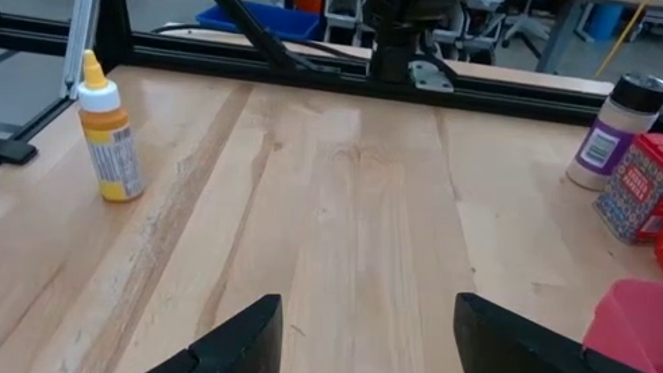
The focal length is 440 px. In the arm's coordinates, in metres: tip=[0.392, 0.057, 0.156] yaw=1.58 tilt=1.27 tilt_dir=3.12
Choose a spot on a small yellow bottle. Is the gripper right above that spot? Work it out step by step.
Small yellow bottle: pixel (107, 133)
Going straight down, the gripper lands: below the image
Offset right in the image ≈ -0.169 m
Offset up in the image ≈ 0.231 m
Image right, in the arm's axes = (cos(yaw), sin(yaw)) = (cos(1.58), sin(1.58)) = (-0.009, 1.000)
Image up, in the arm's axes = (-sin(yaw), cos(yaw)) = (-1.000, -0.009)
Move = offset right · image right + offset up · image up = -0.169 · (-0.009, 1.000) + 0.231 · (-1.000, -0.009) = (-0.229, -0.171) m
Target = tip + move = (0.392, 0.057) + (-0.229, -0.171) = (0.163, -0.114) m
Length of the move = √((-0.229)² + (-0.171)²) = 0.286 m
Lined up (within 0.02 m)? 0.286 ≥ 0.02, so no
